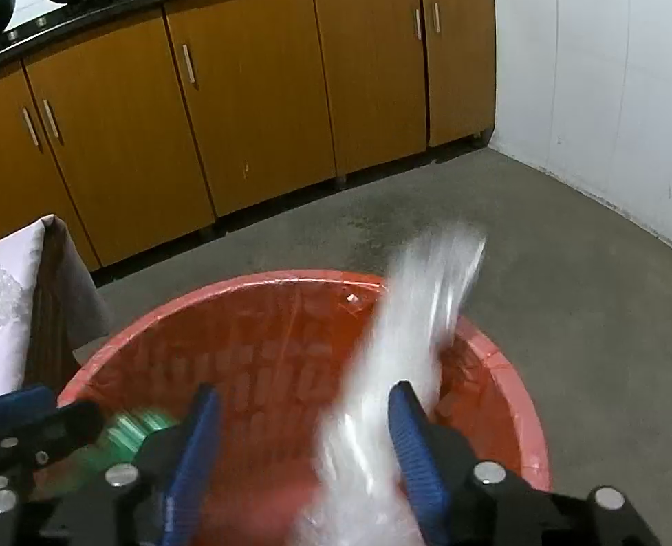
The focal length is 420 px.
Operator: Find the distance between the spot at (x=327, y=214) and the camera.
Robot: 4.4 ft
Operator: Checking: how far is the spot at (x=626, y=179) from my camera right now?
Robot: 3.7 ft
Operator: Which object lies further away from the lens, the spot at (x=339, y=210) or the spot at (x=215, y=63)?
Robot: the spot at (x=339, y=210)
